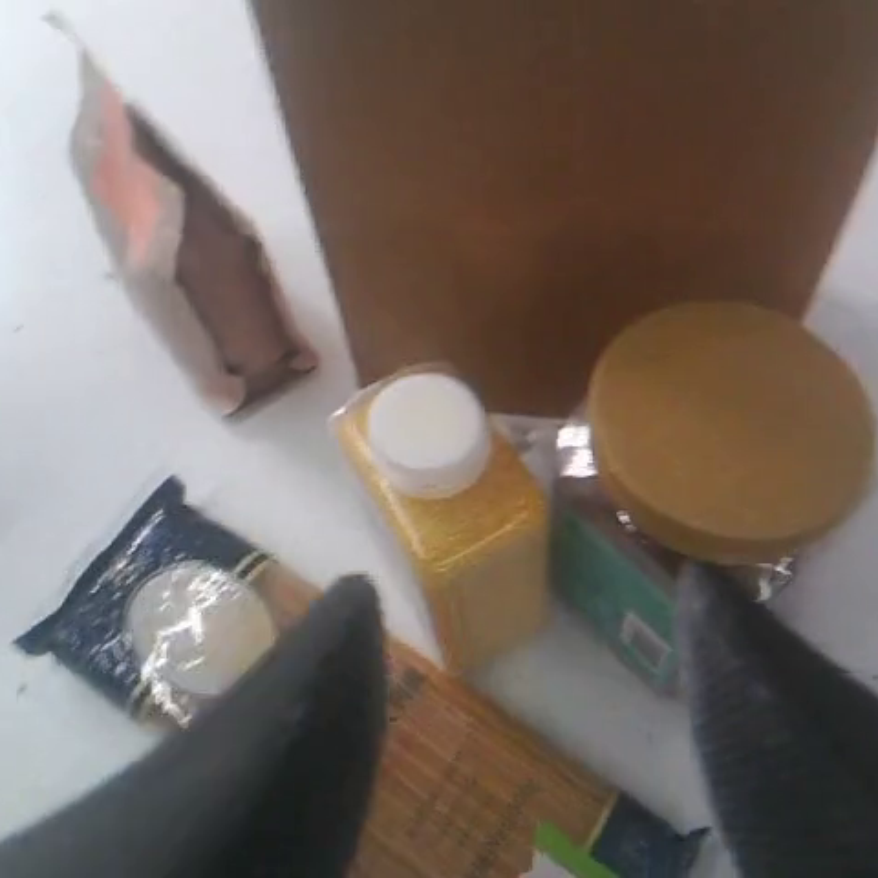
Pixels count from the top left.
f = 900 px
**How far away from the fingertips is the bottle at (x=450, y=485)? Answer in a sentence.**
Right now, the bottle at (x=450, y=485) is 18.3 cm from the gripper tips.

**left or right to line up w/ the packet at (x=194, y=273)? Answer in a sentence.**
In this image, the packet at (x=194, y=273) sits on the gripper's left.

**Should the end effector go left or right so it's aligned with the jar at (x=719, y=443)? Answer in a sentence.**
To reach the jar at (x=719, y=443), the hand has to go right.

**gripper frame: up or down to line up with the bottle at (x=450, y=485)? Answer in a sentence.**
In the end effector's frame, pointing straight at the bottle at (x=450, y=485) requires the gripper to move down.

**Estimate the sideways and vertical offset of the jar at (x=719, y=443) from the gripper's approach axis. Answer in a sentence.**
To center the jar at (x=719, y=443) on the tool axis, the gripper moves 6.8 cm to the right and 4.2 cm down.

